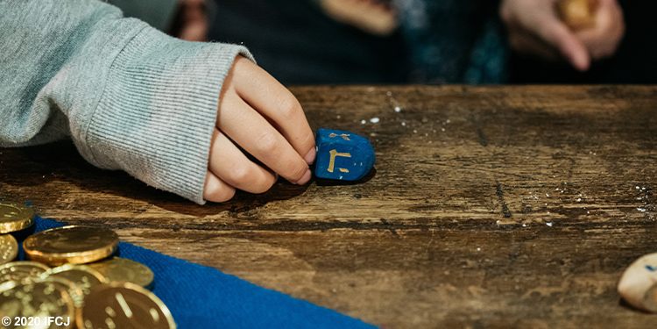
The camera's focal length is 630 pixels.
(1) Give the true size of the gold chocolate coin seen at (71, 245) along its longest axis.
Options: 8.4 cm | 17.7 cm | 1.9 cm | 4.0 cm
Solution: 4.0 cm
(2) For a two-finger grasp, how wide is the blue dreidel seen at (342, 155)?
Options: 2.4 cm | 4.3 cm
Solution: 2.4 cm
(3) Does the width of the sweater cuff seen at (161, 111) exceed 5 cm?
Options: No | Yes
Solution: Yes
